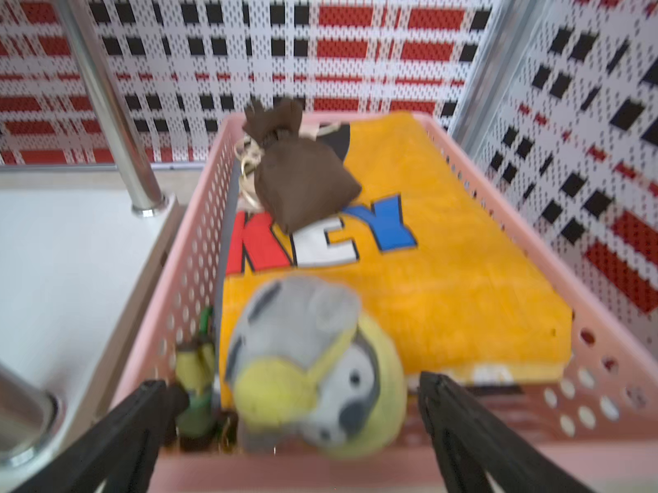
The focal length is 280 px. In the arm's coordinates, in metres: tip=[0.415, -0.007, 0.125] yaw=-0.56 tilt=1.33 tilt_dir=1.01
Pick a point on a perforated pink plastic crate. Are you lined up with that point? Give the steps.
Perforated pink plastic crate: at (193, 238)
Spot straight below the gripper: (293, 405)
Gap right in the image ≈ -0.075 m
Gap up in the image ≈ 0.119 m
Image right, in the arm's axes = (cos(yaw), sin(yaw)) = (cos(-0.56), sin(-0.56)) = (0.847, -0.531)
Image up, in the arm's axes = (-sin(yaw), cos(yaw)) = (0.531, 0.847)
Move = gap right × image right + gap up × image up = -0.075 × (0.847, -0.531) + 0.119 × (0.531, 0.847) = (0.000, 0.141) m
Target = tip + move = (0.415, -0.007) + (0.000, 0.141) = (0.415, 0.134) m
Distance to move = √(0.000² + 0.141²) = 0.141 m
Lined up (within 0.02 m)? 0.141 ≥ 0.02, so no
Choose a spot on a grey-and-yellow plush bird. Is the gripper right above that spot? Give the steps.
Grey-and-yellow plush bird: at (323, 367)
Spot straight below the gripper: (293, 405)
Gap right in the image ≈ 0.010 m
Gap up in the image ≈ 0.010 m
Image right, in the arm's axes = (cos(yaw), sin(yaw)) = (cos(-0.56), sin(-0.56)) = (0.847, -0.531)
Image up, in the arm's axes = (-sin(yaw), cos(yaw)) = (0.531, 0.847)
Move = gap right × image right + gap up × image up = 0.010 × (0.847, -0.531) + 0.010 × (0.531, 0.847) = (0.014, 0.003) m
Target = tip + move = (0.415, -0.007) + (0.014, 0.003) = (0.429, -0.004) m
Distance to move = √(0.014² + 0.003²) = 0.014 m
Lined up (within 0.02 m)? 0.014 < 0.02, so yes
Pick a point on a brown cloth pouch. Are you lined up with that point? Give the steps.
Brown cloth pouch: at (301, 178)
Spot straight below the gripper: (293, 405)
Gap right in the image ≈ 0.006 m
Gap up in the image ≈ 0.151 m
Image right, in the arm's axes = (cos(yaw), sin(yaw)) = (cos(-0.56), sin(-0.56)) = (0.847, -0.531)
Image up, in the arm's axes = (-sin(yaw), cos(yaw)) = (0.531, 0.847)
Move = gap right × image right + gap up × image up = 0.006 × (0.847, -0.531) + 0.151 × (0.531, 0.847) = (0.085, 0.125) m
Target = tip + move = (0.415, -0.007) + (0.085, 0.125) = (0.500, 0.118) m
Distance to move = √(0.085² + 0.125²) = 0.151 m
Lined up (within 0.02 m)? 0.151 ≥ 0.02, so no
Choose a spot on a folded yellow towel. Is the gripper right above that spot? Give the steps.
Folded yellow towel: at (429, 264)
Spot straight below the gripper: (293, 405)
Gap right in the image ≈ 0.089 m
Gap up in the image ≈ 0.093 m
Image right, in the arm's axes = (cos(yaw), sin(yaw)) = (cos(-0.56), sin(-0.56)) = (0.847, -0.531)
Image up, in the arm's axes = (-sin(yaw), cos(yaw)) = (0.531, 0.847)
Move = gap right × image right + gap up × image up = 0.089 × (0.847, -0.531) + 0.093 × (0.531, 0.847) = (0.125, 0.032) m
Target = tip + move = (0.415, -0.007) + (0.125, 0.032) = (0.540, 0.025) m
Distance to move = √(0.125² + 0.032²) = 0.129 m
Lined up (within 0.02 m)? 0.129 ≥ 0.02, so no
